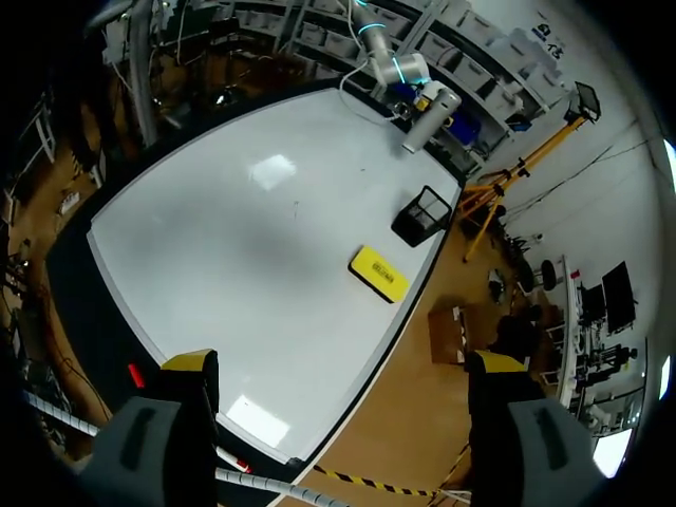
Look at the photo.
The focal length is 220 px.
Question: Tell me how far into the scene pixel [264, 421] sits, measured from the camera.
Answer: about 245 millimeters

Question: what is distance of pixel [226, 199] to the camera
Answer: about 352 millimeters

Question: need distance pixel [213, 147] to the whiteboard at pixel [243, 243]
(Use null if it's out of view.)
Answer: about 250 millimeters

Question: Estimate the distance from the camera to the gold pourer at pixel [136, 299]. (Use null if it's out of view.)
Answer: null

